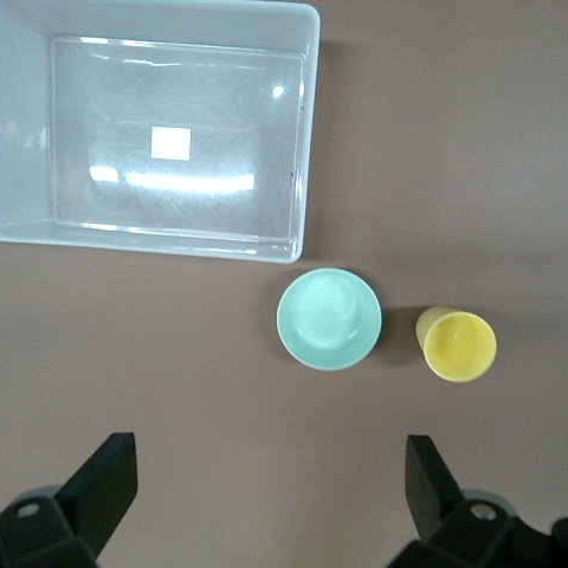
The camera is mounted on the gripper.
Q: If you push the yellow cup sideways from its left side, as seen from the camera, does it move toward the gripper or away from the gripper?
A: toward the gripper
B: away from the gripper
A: B
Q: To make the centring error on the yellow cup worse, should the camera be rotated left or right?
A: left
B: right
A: A
